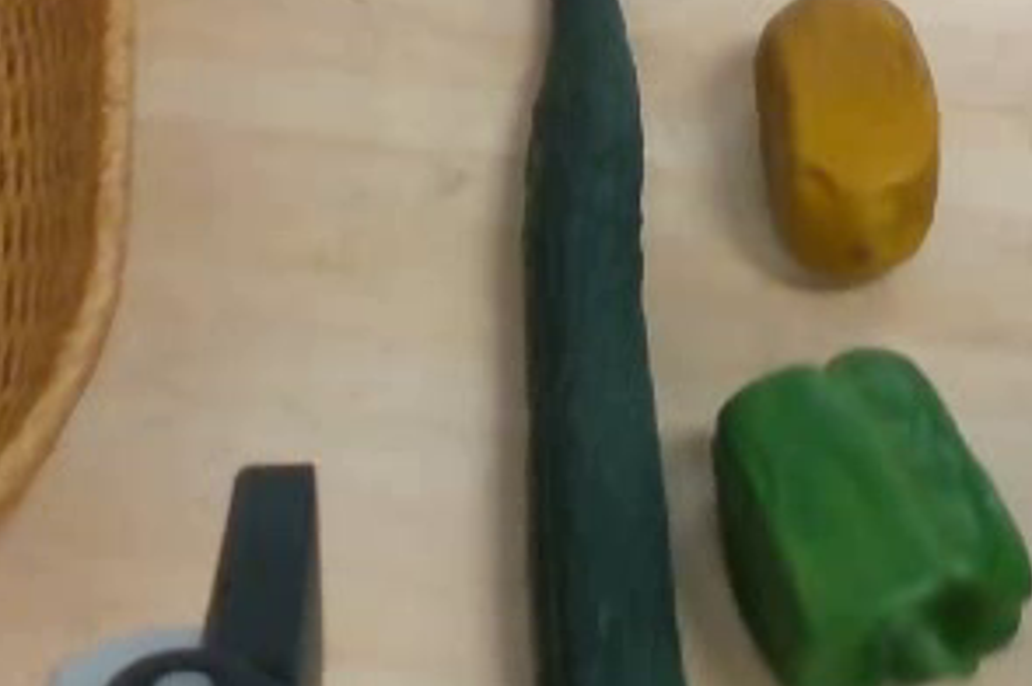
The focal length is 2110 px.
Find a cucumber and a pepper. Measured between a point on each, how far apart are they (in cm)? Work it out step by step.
Cucumber: at (610, 645), depth ≈ 53.2 cm
Pepper: at (879, 568), depth ≈ 52.6 cm
Difference across the image ≈ 6.9 cm
Depth difference = 53.2 − 52.6 = 0.6 cm
Distance = √(difference across the image² + depth difference²) = √(6.9² + 0.6²) = 6.9 cm
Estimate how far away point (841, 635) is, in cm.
52.6
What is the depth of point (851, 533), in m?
0.531
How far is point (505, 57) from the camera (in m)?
0.677
